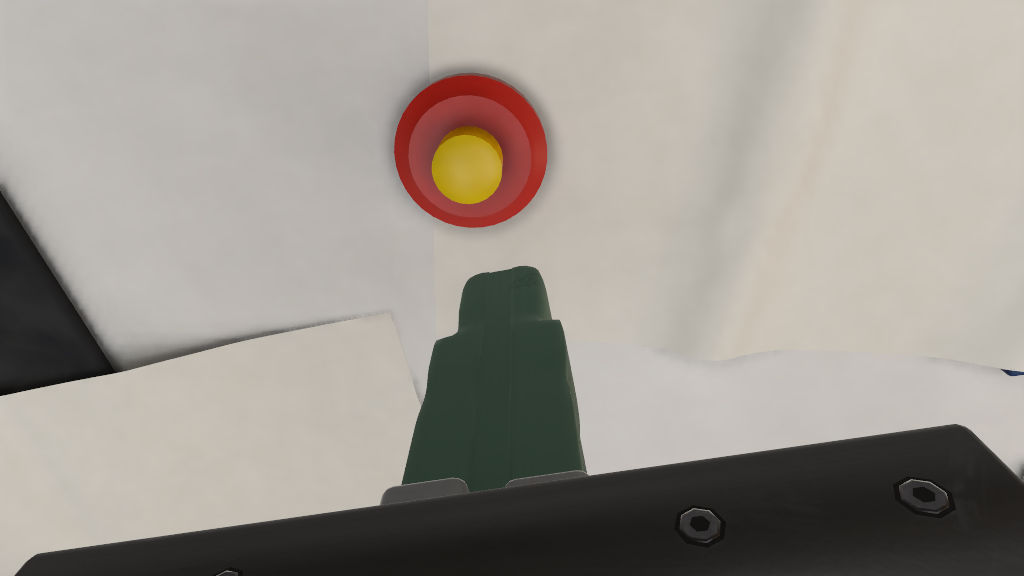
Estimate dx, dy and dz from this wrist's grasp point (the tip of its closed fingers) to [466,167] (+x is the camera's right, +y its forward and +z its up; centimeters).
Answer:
(-1.7, 7.2, 5.1)

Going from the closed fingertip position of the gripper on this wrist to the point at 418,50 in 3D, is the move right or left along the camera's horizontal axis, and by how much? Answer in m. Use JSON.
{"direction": "left", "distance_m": 0.038}

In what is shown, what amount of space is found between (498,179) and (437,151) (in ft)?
0.09

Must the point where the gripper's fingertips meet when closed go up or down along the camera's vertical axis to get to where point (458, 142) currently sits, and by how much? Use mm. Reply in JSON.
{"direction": "up", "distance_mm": 60}

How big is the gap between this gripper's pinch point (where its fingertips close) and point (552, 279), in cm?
13.2

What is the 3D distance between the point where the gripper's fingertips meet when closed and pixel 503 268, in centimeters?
12.9

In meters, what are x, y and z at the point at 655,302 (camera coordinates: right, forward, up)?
(0.072, 0.287, -0.007)

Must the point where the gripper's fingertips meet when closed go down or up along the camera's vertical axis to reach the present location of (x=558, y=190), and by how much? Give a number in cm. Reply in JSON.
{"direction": "up", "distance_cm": 4.8}

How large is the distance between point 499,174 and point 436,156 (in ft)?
0.08

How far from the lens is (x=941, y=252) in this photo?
27.4 centimetres

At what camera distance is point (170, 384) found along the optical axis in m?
0.30

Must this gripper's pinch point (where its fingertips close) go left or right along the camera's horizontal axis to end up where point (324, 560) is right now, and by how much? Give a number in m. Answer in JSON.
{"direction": "left", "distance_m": 0.019}

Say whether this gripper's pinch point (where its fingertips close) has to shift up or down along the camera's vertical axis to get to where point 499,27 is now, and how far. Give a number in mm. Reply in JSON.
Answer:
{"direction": "up", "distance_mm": 109}

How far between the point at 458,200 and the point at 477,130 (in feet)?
0.10

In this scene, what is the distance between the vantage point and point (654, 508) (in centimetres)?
5.9

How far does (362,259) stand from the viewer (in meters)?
0.28

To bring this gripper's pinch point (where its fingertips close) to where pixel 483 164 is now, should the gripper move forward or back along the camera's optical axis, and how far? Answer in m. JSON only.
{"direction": "forward", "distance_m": 0.072}

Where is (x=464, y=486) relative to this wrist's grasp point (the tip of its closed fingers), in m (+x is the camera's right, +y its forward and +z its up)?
(-0.006, -0.072, -0.024)

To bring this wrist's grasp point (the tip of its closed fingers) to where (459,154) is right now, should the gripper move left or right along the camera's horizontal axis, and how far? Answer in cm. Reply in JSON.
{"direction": "left", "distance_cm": 2.0}

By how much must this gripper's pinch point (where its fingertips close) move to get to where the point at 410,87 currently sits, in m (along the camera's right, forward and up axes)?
(-0.042, 0.089, 0.088)
